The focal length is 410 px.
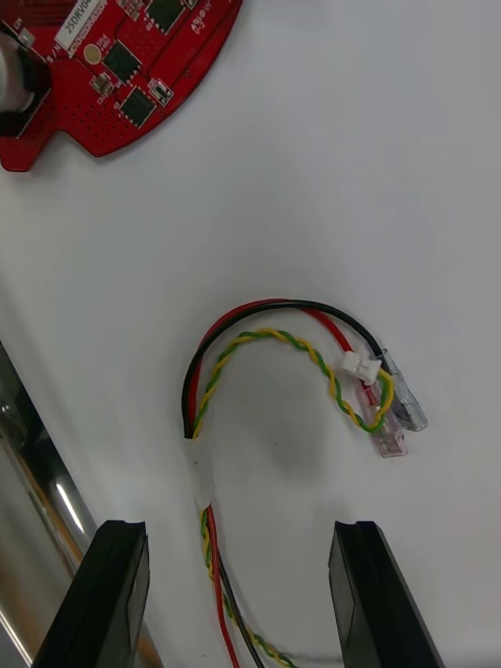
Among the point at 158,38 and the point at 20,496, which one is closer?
the point at 158,38

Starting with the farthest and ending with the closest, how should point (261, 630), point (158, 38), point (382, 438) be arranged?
1. point (261, 630)
2. point (382, 438)
3. point (158, 38)

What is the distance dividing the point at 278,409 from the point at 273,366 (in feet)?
0.042

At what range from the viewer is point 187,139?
0.095 meters

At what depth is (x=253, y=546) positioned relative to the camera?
12.9cm

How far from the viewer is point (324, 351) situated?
0.107m

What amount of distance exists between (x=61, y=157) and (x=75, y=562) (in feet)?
0.387

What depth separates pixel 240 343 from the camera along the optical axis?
0.356ft

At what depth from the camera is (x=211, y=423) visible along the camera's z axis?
0.117 m

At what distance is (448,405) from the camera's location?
0.358 ft

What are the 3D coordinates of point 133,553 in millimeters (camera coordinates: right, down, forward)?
(-24, 48, 89)

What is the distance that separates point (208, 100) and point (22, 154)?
1.76 inches

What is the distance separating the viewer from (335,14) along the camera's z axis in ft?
0.278

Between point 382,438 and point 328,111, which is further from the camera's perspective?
point 382,438

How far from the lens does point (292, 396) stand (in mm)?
112

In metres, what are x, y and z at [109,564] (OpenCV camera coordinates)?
(-0.028, 0.049, 0.086)

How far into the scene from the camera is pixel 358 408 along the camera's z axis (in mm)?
111

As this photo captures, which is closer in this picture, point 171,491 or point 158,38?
point 158,38

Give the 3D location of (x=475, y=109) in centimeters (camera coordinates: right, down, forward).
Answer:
(5.0, -4.9, 8.8)

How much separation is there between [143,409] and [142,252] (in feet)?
0.146

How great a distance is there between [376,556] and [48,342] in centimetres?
9.7

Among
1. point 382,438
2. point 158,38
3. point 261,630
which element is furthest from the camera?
point 261,630

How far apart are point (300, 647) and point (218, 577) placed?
0.043 meters
